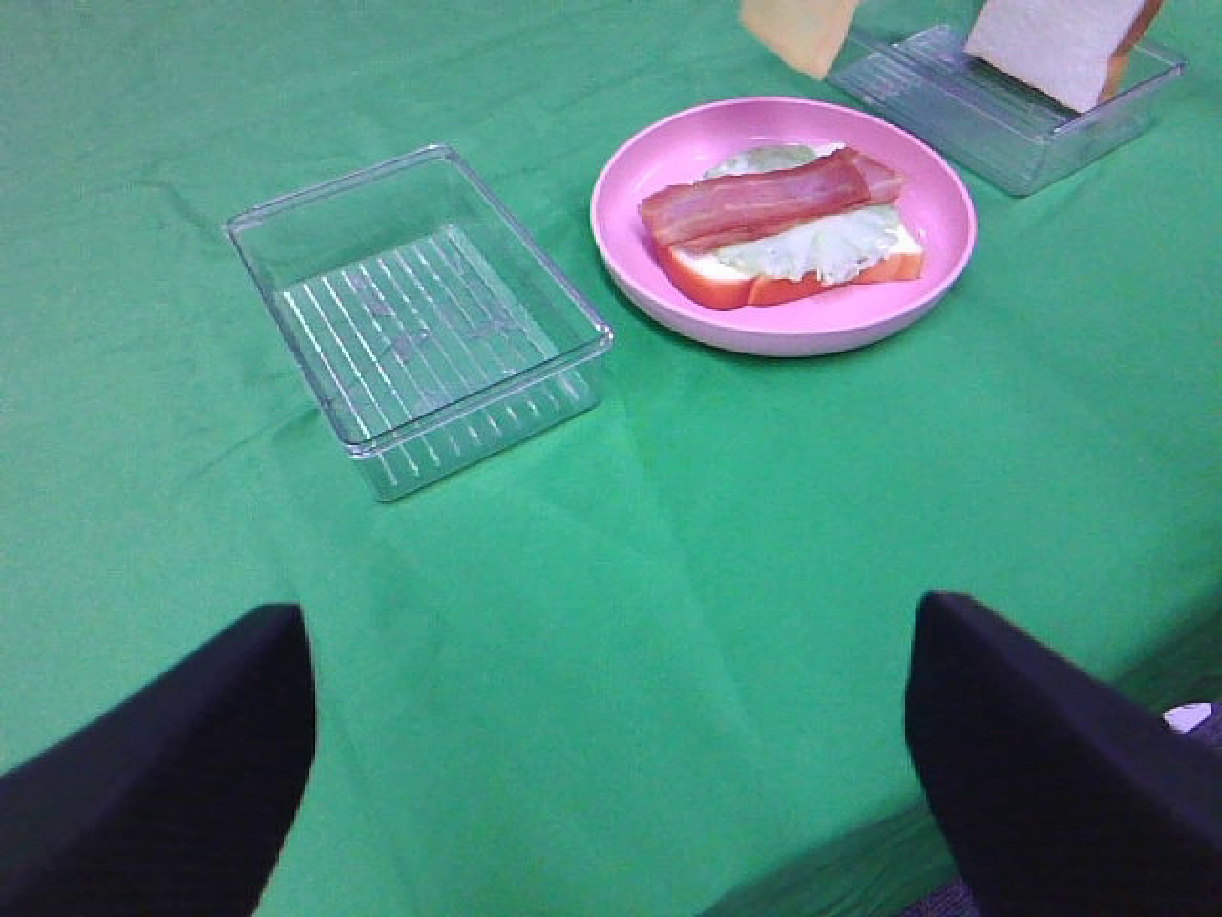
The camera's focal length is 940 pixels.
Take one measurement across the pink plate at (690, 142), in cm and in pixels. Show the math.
Physical span ≈ 20.7 cm
Opposite edges: (592, 227), (974, 227)
Apparent span = 974 - 592 = 382 px
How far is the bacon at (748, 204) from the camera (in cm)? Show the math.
Physical span ≈ 14.8 cm
Opposite edges: (648, 227), (896, 172)
Apparent span = √((896 - 648)² + (227 - 172)²) = 254 px
Depth = focal length × physical span / apparent span = 940 × 14.8 / 254 = 54.8 cm
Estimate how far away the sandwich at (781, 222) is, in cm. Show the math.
Physical span ≈ 13.8 cm
Opposite edges: (653, 247), (893, 202)
Apparent span = √((893 - 653)² + (247 - 202)²) = 244 px
Depth = focal length × physical span / apparent span = 940 × 13.8 / 244 = 53.2 cm
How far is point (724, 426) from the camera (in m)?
0.464
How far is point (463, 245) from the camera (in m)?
0.556
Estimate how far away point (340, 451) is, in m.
0.461
